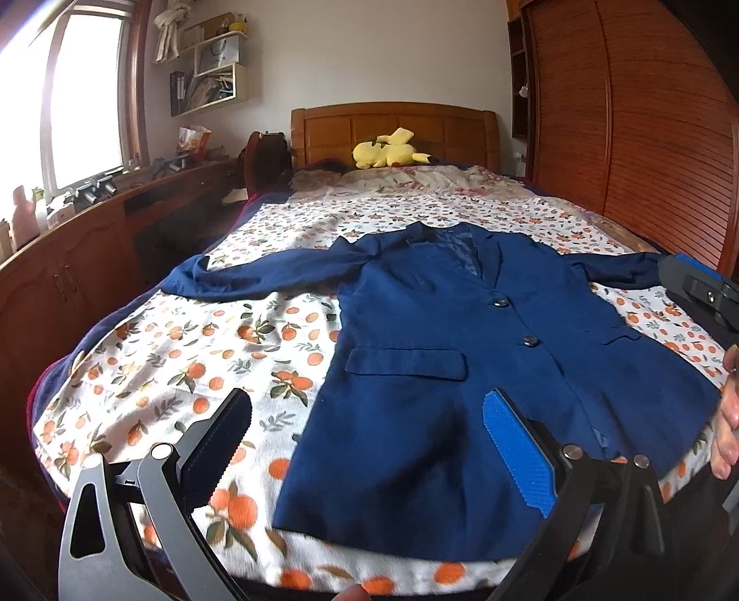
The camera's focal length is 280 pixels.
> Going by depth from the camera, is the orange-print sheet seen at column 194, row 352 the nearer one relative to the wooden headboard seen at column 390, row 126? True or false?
true
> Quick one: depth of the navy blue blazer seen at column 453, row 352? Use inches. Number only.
12.6
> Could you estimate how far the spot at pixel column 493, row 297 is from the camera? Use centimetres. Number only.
41.9
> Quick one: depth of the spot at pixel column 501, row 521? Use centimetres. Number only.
14.6
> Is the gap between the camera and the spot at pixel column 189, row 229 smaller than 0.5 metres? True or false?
false
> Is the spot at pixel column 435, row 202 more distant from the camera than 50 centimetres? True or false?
true
